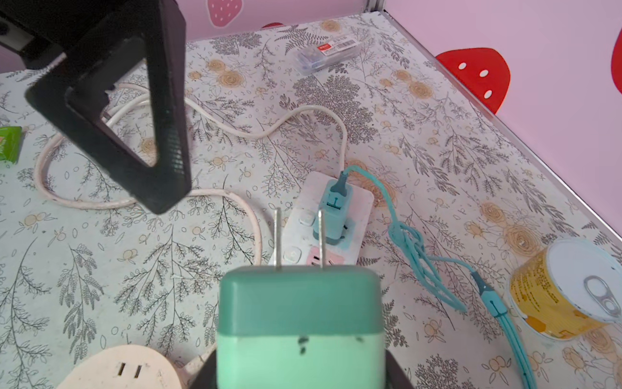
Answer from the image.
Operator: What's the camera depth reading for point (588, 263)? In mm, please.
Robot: 305 millimeters
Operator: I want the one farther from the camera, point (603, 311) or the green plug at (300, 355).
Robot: point (603, 311)
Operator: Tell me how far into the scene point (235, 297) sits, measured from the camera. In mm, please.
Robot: 79 millimeters
